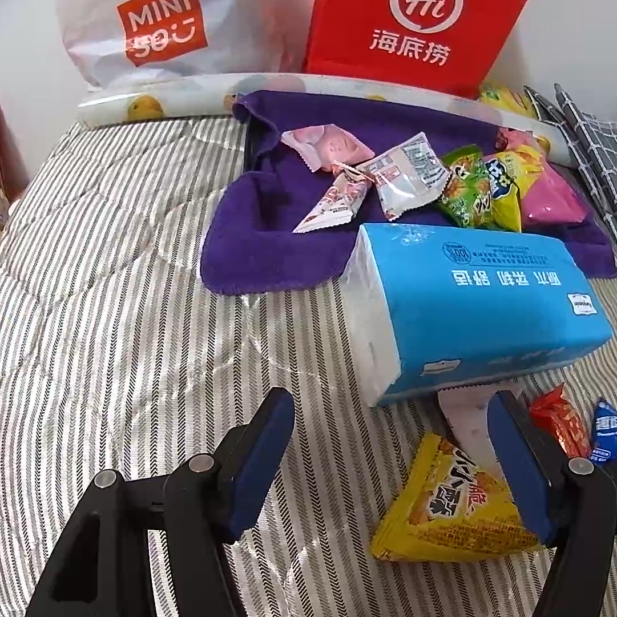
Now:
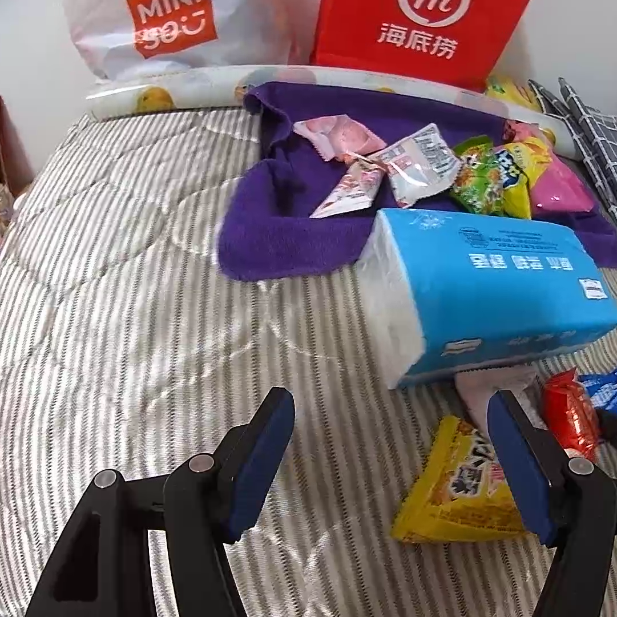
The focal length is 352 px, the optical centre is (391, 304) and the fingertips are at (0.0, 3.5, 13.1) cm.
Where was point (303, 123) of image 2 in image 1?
[290, 132]
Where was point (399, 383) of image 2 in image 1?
[379, 401]
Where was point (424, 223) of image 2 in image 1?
[406, 238]
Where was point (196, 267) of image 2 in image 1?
[180, 280]
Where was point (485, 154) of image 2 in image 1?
[474, 164]
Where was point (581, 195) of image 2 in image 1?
[573, 205]
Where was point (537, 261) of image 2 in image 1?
[523, 276]
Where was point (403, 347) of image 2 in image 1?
[382, 366]
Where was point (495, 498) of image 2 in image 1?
[472, 520]
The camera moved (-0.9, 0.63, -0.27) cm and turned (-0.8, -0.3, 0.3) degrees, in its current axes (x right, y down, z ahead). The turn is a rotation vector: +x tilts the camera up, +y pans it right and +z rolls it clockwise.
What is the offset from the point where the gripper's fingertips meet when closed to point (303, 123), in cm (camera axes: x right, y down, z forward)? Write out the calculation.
Same point in image 1: (290, 132)
Lens distortion: too large to triangulate
Estimated depth ≈ 26.3 cm
Right of the camera ≈ -7.4 cm
Down from the camera ≈ -15.3 cm
From the fingertips = (right, down, depth) - fingertips = (-7.4, -15.3, 26.3) - (0.0, 3.5, 13.1) = (-7.4, -18.8, 13.2) cm
Between the fingers? no
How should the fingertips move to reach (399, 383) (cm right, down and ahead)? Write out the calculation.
Same point in image 1: (379, 401)
Lens distortion: small
Corrected for the turn = (379, 401) rotated by (0.8, 0.3, -0.3) degrees = (381, 396)
Disparity in x = 381 - 399 = -18 px
Pixels from centre = 381 - 391 = -10 px
Depth = (focal length × move right - pixels from centre × move ahead) / disparity = (352 × (-0.9) - (-10) × (-0.27)) / (-18) = (-316.8 - 2.7) / (-18) = -319.5 / (-18) = 17.8 cm
Right of the camera = (x - centre x) × depth / focal length = (399 - 391) × 17.8 / 352 = 0.4 cm
Down from the camera = (y - centre y) × depth / focal length = (383 - 304) × 17.8 / 352 = 4.0 cm
From the fingertips = (right, down, depth) - fingertips = (0.4, 4.0, 17.8) - (0.0, 3.5, 13.1) = (0.4, 0.5, 4.7) cm
Between the fingers? no
